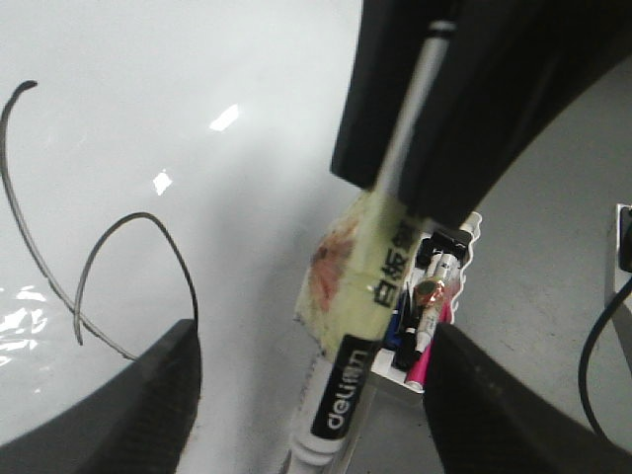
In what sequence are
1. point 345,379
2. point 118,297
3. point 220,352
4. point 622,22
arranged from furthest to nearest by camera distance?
point 220,352 > point 118,297 > point 345,379 > point 622,22

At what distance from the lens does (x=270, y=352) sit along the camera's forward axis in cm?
23.9

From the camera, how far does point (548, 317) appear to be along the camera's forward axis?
128.1 centimetres

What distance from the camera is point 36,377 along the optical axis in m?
0.171

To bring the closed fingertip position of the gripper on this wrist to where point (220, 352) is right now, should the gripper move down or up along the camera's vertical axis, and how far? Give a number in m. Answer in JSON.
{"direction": "down", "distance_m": 0.028}

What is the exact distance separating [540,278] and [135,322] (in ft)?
4.457

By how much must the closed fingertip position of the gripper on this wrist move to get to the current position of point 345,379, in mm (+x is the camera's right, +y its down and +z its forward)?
(8, 9, 9)

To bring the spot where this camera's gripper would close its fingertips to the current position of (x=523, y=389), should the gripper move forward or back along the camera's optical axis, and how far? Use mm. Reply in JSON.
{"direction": "back", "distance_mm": 30}

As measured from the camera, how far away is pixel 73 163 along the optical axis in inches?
7.76

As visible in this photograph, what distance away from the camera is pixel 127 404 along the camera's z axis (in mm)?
76

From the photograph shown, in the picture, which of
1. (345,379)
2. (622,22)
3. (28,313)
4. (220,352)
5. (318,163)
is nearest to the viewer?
(622,22)

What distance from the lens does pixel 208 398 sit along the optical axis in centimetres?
21.2

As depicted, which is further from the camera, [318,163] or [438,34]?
[318,163]

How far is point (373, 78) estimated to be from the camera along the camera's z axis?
119mm

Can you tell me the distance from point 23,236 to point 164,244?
0.177 ft

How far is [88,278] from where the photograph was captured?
0.191 m

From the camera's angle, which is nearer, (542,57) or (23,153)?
(542,57)

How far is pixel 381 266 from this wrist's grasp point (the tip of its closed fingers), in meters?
0.027

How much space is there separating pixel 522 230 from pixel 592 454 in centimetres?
152.0

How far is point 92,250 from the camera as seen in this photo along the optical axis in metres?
0.194

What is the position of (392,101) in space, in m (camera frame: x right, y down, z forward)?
(0.019, -0.029, 0.120)

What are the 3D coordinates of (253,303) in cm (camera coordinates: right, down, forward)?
(-3.1, 4.3, 23.9)

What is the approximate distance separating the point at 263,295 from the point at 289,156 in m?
0.083

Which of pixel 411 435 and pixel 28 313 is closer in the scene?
pixel 28 313

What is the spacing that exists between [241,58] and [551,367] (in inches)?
46.88

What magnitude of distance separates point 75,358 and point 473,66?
0.549ft

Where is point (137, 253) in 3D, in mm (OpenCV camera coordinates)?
(-75, 15, 206)
